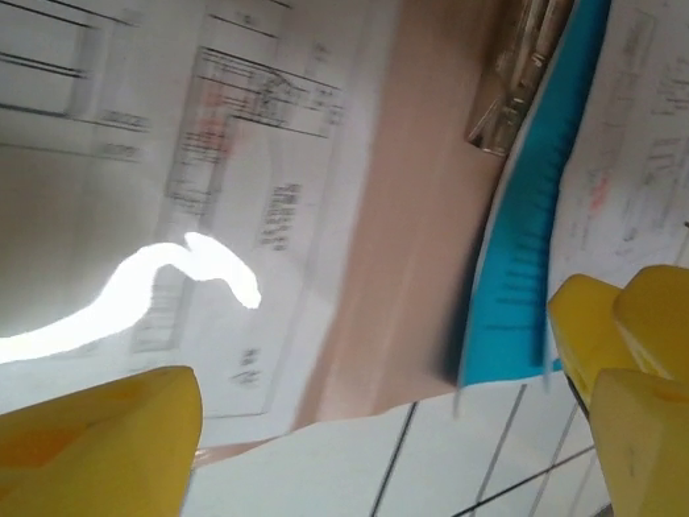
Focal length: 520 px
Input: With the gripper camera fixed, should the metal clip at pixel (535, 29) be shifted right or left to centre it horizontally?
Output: left
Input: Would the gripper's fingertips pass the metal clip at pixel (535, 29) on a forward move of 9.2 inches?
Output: yes
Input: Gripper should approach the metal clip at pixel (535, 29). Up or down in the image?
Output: up
